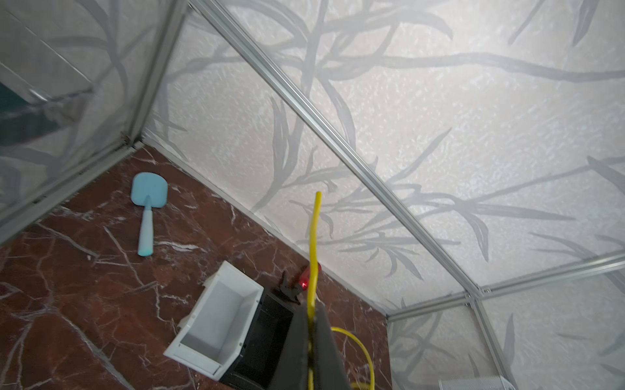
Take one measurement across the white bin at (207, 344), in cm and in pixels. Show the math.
True span ≈ 12.5 cm
Edge pixels: (193, 307), (246, 334)
Span in the image = sqrt((246 - 193)^2 + (334 - 307)^2) = 59 px
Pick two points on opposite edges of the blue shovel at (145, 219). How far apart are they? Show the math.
True span ≈ 20.0 cm
Edge pixels: (142, 256), (151, 173)
Span in the image = sqrt((151 - 142)^2 + (256 - 173)^2) = 83 px
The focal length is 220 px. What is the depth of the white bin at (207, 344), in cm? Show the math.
Depth = focal length * true span / span in the image = 220 * 12.5 / 59 = 46.6 cm
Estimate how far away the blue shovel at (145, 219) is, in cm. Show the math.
Depth = focal length * true span / span in the image = 220 * 20.0 / 83 = 53.0 cm
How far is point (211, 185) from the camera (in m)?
0.687
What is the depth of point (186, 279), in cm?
51.5
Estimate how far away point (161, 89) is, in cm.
54.5
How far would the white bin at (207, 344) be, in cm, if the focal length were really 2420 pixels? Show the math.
Depth = focal length * true span / span in the image = 2420 * 12.5 / 59 = 512.7 cm
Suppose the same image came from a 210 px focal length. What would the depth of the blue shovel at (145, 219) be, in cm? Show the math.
Depth = focal length * true span / span in the image = 210 * 20.0 / 83 = 50.6 cm
